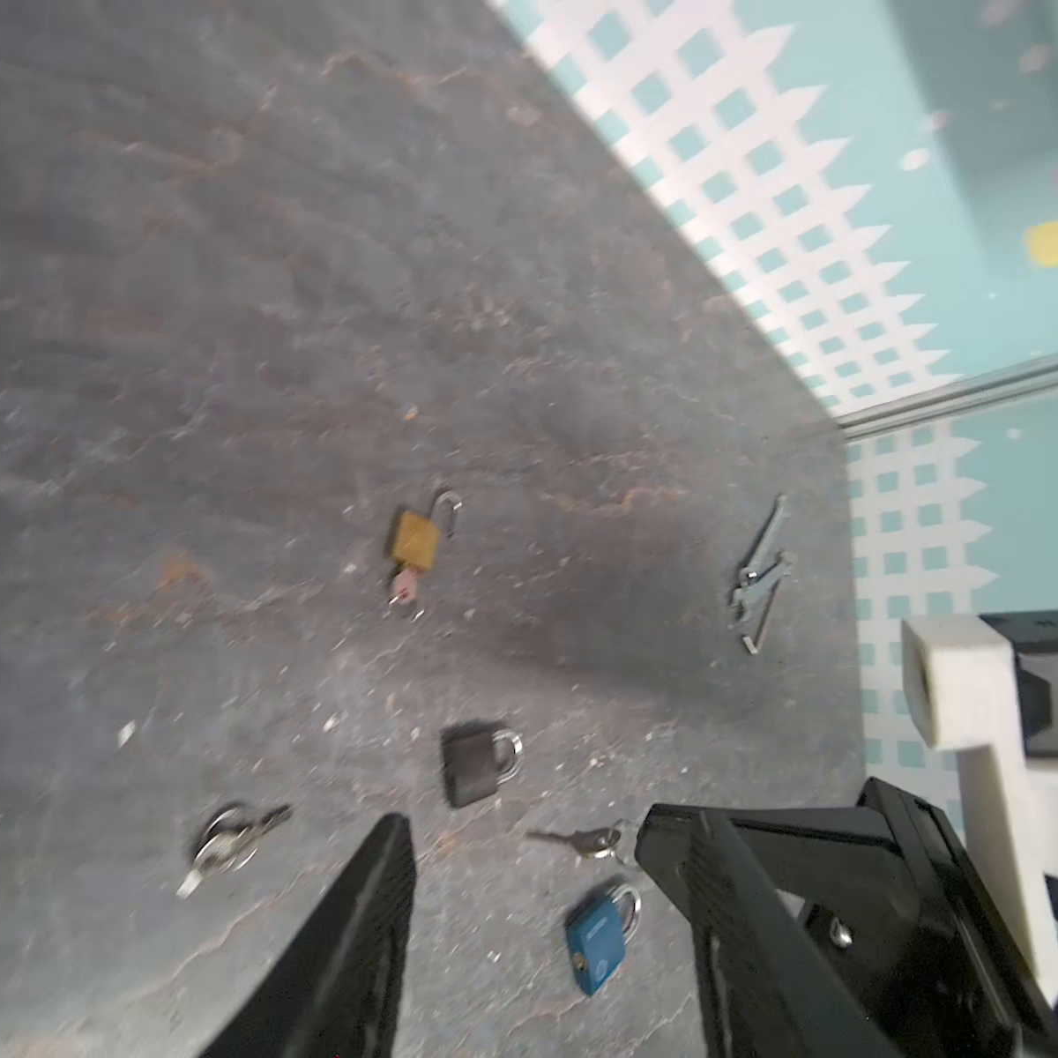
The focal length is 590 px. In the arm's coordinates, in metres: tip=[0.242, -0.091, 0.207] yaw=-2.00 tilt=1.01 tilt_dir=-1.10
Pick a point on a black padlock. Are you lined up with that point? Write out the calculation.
Black padlock: pixel (478, 761)
Spot straight below the gripper: (176, 753)
Error right in the image ≈ 0.142 m
Error up in the image ≈ -0.013 m
Image right, in the arm's axes = (cos(yaw), sin(yaw)) = (cos(-2.00), sin(-2.00)) = (-0.416, -0.909)
Image up, in the arm's axes = (-sin(yaw), cos(yaw)) = (0.909, -0.416)
Move = error right × image right + error up × image up = 0.142 × (-0.416, -0.909) + (-0.013) × (0.909, -0.416) = (-0.071, -0.124) m
Goal = tip + move = (0.242, -0.091) + (-0.071, -0.124) = (0.171, -0.215) m
Length of the move = √((-0.071)² + (-0.124)²) = 0.143 m
Lined up (within 0.02 m)? 0.143 ≥ 0.02, so no
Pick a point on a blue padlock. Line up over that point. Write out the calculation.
Blue padlock: pixel (597, 935)
Spot straight below the gripper: (176, 753)
Error right in the image ≈ 0.234 m
Error up in the image ≈ -0.112 m
Image right, in the arm's axes = (cos(yaw), sin(yaw)) = (cos(-2.00), sin(-2.00)) = (-0.416, -0.909)
Image up, in the arm's axes = (-sin(yaw), cos(yaw)) = (0.909, -0.416)
Move = error right × image right + error up × image up = 0.234 × (-0.416, -0.909) + (-0.112) × (0.909, -0.416) = (-0.199, -0.166) m
Goal = tip + move = (0.242, -0.091) + (-0.199, -0.166) = (0.043, -0.257) m
Length of the move = √((-0.199)² + (-0.166)²) = 0.259 m
Lined up to begin with (within 0.02 m)? 0.259 ≥ 0.02, so no
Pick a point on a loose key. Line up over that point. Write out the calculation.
Loose key: pixel (584, 838)
Spot straight below the gripper: (176, 753)
Error right in the image ≈ 0.239 m
Error up in the image ≈ -0.066 m
Image right, in the arm's axes = (cos(yaw), sin(yaw)) = (cos(-2.00), sin(-2.00)) = (-0.416, -0.909)
Image up, in the arm's axes = (-sin(yaw), cos(yaw)) = (0.909, -0.416)
Move = error right × image right + error up × image up = 0.239 × (-0.416, -0.909) + (-0.066) × (0.909, -0.416) = (-0.159, -0.190) m
Goal = tip + move = (0.242, -0.091) + (-0.159, -0.190) = (0.083, -0.281) m
Length of the move = √((-0.159)² + (-0.190)²) = 0.248 m
Lined up to begin with (within 0.02 m)? 0.248 ≥ 0.02, so no
